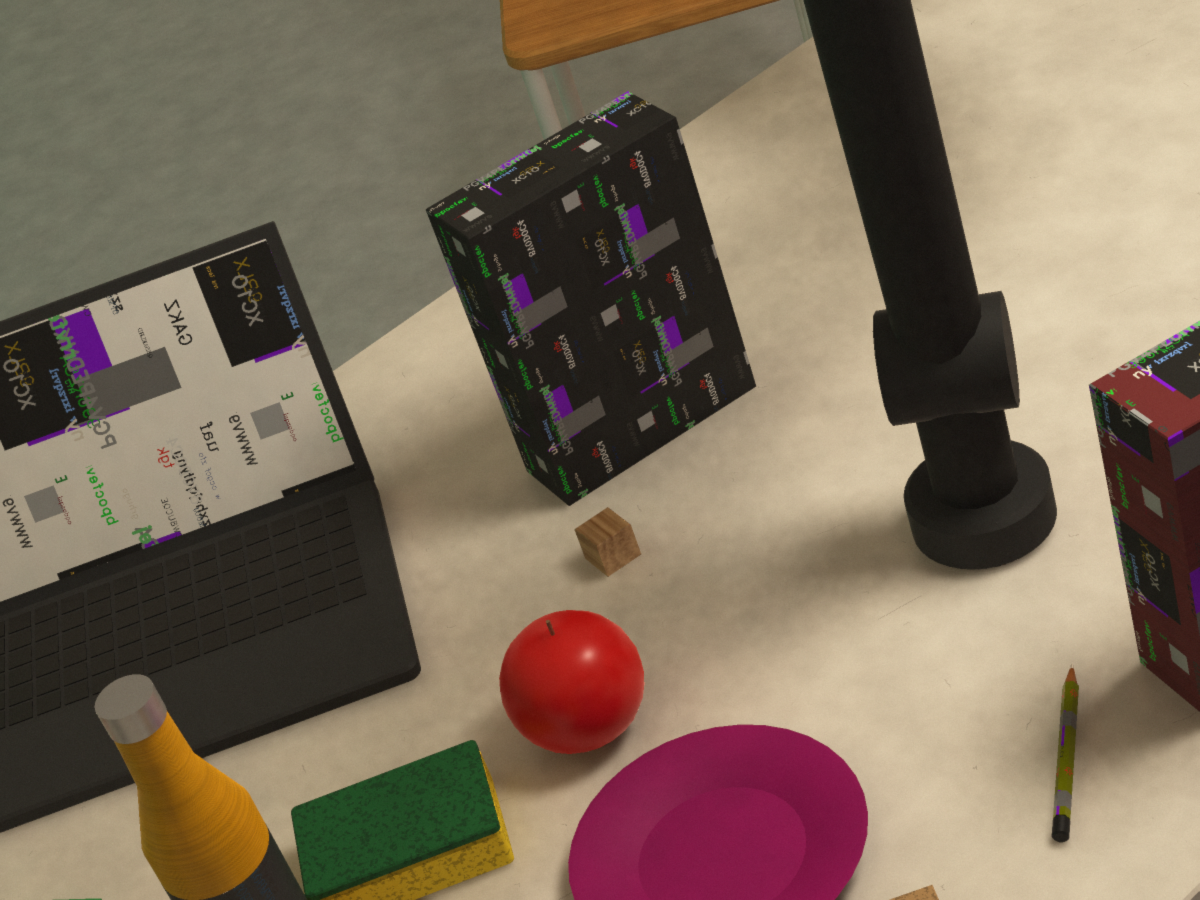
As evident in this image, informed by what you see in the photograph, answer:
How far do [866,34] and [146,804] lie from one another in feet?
1.700

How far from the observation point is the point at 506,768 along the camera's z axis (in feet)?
4.316

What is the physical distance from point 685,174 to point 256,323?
1.034 feet

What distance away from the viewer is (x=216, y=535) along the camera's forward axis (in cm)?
155.1

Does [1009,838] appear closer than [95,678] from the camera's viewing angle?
Yes

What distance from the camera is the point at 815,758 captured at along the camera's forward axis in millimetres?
1234

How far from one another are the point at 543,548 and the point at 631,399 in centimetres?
11.3

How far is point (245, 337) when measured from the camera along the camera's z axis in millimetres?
1527

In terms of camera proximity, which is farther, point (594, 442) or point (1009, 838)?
point (594, 442)

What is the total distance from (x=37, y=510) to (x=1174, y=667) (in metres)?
0.768

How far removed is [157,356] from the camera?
1525mm

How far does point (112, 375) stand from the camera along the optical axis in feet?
5.003

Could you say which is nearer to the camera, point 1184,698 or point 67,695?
point 1184,698

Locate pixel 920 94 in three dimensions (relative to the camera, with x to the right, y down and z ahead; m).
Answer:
(0.162, -0.180, 1.144)

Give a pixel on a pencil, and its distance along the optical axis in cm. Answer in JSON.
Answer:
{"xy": [1065, 758], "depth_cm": 119.3}

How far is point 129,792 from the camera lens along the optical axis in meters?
1.391

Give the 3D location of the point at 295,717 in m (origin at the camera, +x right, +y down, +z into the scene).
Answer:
(-0.187, 0.164, 1.392)

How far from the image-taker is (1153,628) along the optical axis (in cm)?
120.2

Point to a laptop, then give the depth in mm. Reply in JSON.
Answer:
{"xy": [182, 521], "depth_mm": 1547}
